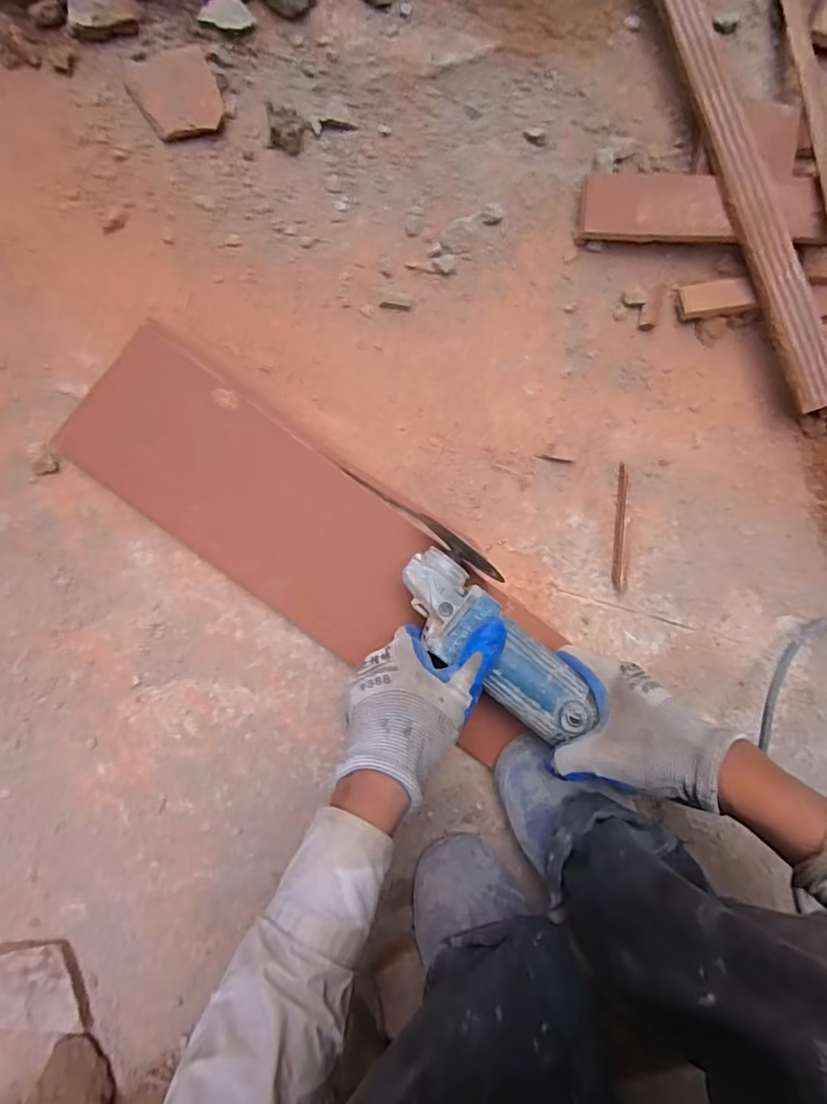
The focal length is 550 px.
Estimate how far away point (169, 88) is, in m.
0.50
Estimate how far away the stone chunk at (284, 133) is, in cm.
50.1
